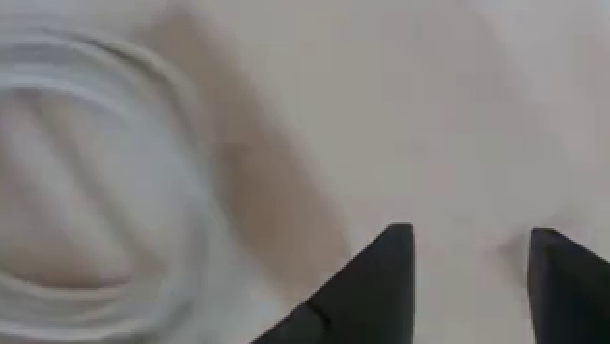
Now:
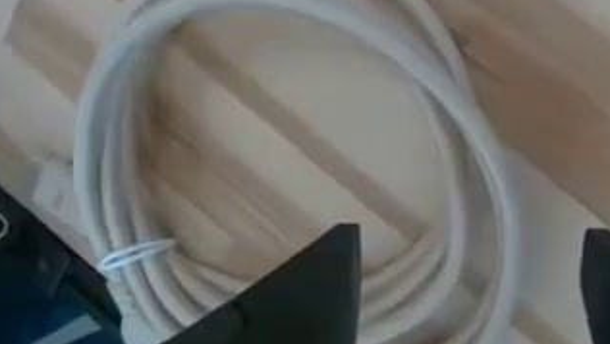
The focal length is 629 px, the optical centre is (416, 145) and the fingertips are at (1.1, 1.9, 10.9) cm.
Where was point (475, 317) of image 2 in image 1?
[172, 333]
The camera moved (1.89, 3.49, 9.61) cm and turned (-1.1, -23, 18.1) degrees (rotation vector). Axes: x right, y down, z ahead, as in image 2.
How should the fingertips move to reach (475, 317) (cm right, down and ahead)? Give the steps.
Same point in image 1: (172, 333)
Lens distortion: small, but the parallax is too slight for a reliable depth
Depth ≈ 18.7 cm
Right of the camera = (x - centre x) × depth / focal length = (475 - 416) × 18.7 / 629 = 1.8 cm
Down from the camera = (y - centre y) × depth / focal length = (317 - 145) × 18.7 / 629 = 5.1 cm
Offset = (right, down, depth) - fingertips = (1.8, 5.1, 18.7) - (1.1, 1.9, 10.9) = (0.7, 3.2, 7.8) cm
Would closing now pinch that exact spot? no
